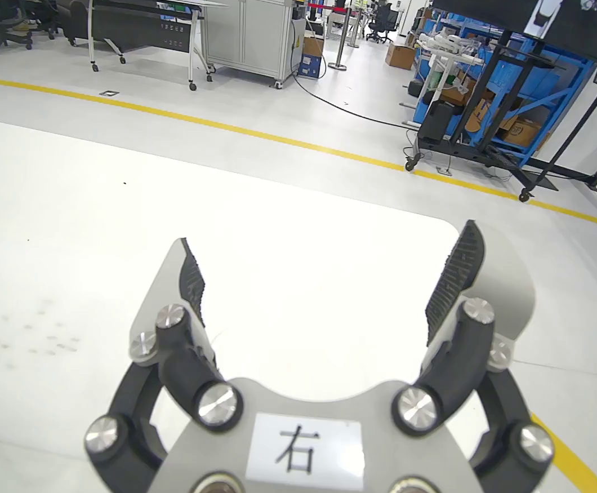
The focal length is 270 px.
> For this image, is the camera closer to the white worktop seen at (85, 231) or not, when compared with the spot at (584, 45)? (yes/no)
yes
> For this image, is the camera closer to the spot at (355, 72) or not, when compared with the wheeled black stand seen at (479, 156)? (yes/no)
no
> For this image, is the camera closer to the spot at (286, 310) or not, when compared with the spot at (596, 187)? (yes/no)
yes
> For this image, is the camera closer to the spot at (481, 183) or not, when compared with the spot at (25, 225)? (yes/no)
no
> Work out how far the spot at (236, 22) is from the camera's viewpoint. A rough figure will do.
about 2.4 m
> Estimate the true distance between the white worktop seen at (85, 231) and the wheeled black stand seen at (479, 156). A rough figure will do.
about 2.6 m
